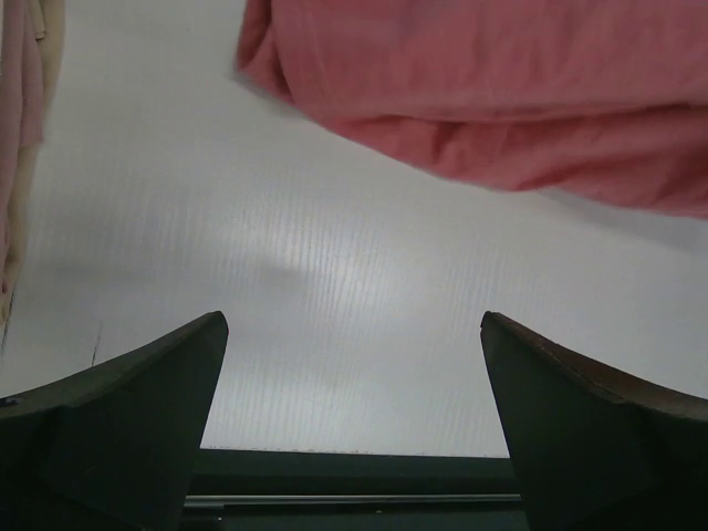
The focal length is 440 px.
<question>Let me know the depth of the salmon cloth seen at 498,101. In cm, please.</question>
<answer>24.2 centimeters.</answer>
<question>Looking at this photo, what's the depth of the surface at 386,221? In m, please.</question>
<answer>0.272 meters.</answer>
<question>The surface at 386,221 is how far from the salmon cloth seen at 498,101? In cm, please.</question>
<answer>9.4 centimeters.</answer>
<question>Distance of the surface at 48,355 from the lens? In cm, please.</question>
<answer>21.6 centimeters.</answer>
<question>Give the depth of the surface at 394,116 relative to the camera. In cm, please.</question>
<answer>26.1 centimeters.</answer>
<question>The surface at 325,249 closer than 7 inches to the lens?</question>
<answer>No.</answer>
